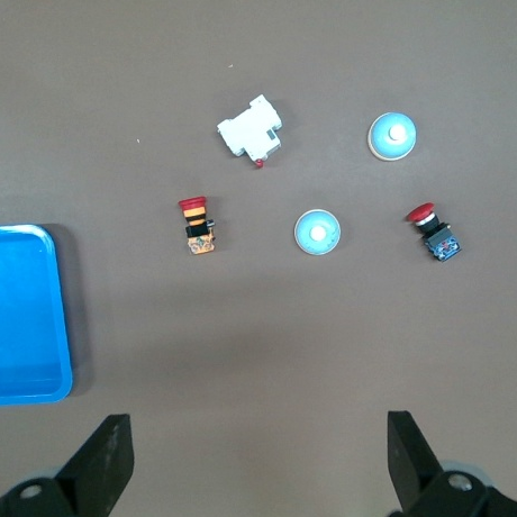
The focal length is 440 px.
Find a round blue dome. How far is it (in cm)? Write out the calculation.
Position in the image: (391, 136)
Endpoints: (391, 112), (391, 160)
Apparent size = 160 - 112 = 48 px
True size ~ 6.2 cm
Distance from the camera = focal length * true size / apparent size = 440 * 6.2 / 48 = 56.8 cm
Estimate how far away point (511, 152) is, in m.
0.60
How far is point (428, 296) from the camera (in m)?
0.63
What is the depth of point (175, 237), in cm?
62.9
